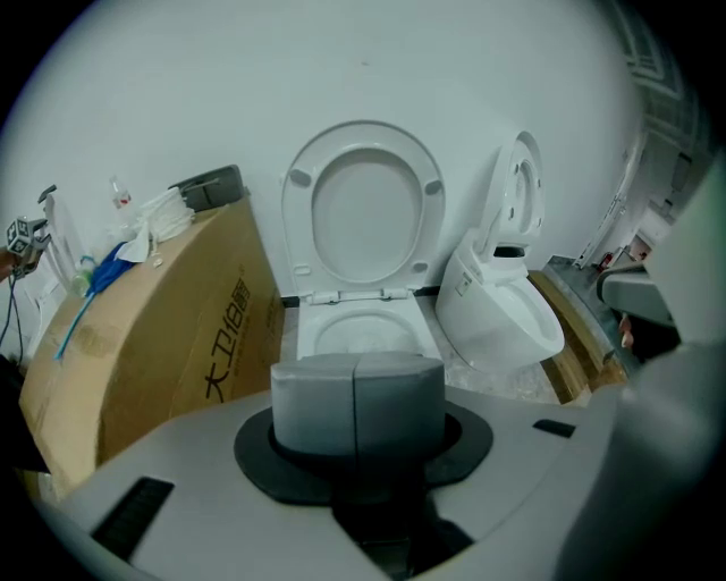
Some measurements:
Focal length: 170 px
Say which is more distant from the camera: the surface at x=441, y=170 or the surface at x=382, y=199.
=> the surface at x=441, y=170
Tell me how far into the scene the toilet @ x=361, y=333 sits, measured from the camera.
=> 56.1 cm
i need the depth for the surface at x=351, y=327
=> 54.1 cm
Determine whether the surface at x=355, y=303 or the surface at x=435, y=161 is closer to the camera.
=> the surface at x=435, y=161
Could you check which is nearer to the camera, the surface at x=321, y=264 or the surface at x=256, y=218?
=> the surface at x=321, y=264
dist the surface at x=435, y=161 to the toilet @ x=361, y=333?
=> 51.4 cm
